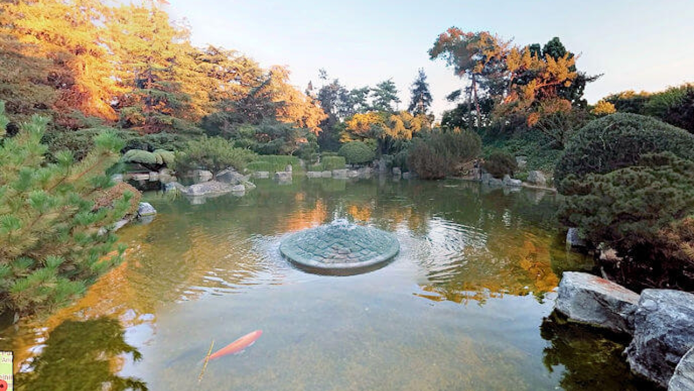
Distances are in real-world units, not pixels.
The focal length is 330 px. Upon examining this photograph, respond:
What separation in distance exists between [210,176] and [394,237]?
39.9 ft

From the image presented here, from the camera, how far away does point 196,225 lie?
838 cm

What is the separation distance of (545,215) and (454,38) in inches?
769

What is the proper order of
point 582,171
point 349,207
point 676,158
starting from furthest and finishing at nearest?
1. point 349,207
2. point 582,171
3. point 676,158

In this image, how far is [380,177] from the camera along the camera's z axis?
21188 mm

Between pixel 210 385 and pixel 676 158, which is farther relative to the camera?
pixel 676 158

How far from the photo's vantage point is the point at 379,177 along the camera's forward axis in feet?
69.6

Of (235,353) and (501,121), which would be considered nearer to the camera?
(235,353)

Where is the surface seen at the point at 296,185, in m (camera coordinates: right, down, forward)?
(-2.70, -0.54, 17.53)

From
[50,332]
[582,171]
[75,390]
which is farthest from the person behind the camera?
[582,171]

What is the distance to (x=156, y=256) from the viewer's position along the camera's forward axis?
5957 mm

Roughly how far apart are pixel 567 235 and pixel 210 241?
739 centimetres

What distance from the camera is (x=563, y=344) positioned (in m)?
3.24

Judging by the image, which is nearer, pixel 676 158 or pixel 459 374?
pixel 459 374

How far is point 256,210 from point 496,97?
20234mm

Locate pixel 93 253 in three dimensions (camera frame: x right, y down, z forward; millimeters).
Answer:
(-2343, 539, 3006)

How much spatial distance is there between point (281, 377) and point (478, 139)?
1847 cm

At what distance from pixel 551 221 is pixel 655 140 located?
9.71ft

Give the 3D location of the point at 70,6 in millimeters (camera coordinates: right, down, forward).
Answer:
(-15490, -10565, 18234)

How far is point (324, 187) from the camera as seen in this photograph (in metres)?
16.5

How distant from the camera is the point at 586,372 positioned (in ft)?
9.20

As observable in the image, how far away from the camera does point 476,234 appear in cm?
724

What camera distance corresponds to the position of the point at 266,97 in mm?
28203
